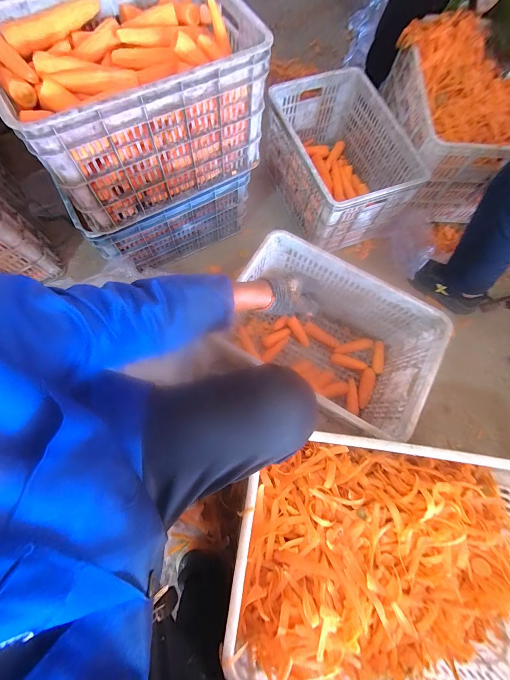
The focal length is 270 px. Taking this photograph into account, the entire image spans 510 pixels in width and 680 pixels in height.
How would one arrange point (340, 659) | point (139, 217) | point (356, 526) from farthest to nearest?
point (139, 217) → point (356, 526) → point (340, 659)

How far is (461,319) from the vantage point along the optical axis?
1.029 m

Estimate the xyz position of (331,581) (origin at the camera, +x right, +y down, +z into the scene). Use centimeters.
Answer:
(14.4, 45.8, 50.8)

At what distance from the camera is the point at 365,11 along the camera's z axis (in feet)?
4.354

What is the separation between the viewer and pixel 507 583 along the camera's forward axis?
22.32 inches

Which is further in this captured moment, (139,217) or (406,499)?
(139,217)

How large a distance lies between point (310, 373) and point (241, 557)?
1.745 feet

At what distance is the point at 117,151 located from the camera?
560 mm

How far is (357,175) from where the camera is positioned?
1.080 metres

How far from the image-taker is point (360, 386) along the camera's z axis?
877 mm

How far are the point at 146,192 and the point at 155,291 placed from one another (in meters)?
0.437

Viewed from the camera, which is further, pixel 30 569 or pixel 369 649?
pixel 369 649

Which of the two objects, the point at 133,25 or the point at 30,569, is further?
the point at 133,25

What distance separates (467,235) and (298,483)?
87.9 cm

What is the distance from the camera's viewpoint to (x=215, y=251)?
3.452 ft

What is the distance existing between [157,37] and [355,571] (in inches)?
46.74

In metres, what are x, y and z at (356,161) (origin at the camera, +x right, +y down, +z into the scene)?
(0.413, -0.730, 1.098)

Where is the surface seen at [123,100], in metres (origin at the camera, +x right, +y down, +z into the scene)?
(-0.237, -0.431, 0.484)

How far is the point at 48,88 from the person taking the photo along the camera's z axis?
0.506 m

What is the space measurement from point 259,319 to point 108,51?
0.733 m

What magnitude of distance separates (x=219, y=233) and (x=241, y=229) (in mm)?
112

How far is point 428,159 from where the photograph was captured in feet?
2.820

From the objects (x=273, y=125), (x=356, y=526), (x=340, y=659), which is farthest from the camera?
(x=273, y=125)
